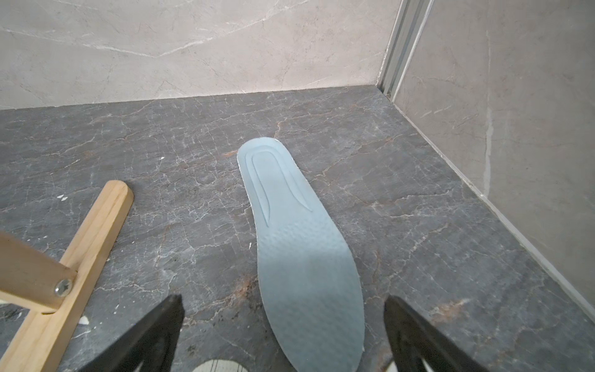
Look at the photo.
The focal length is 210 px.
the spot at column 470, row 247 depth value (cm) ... 19.9
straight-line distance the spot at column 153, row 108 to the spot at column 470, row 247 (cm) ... 46.6
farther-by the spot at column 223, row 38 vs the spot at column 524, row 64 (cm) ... 11.4
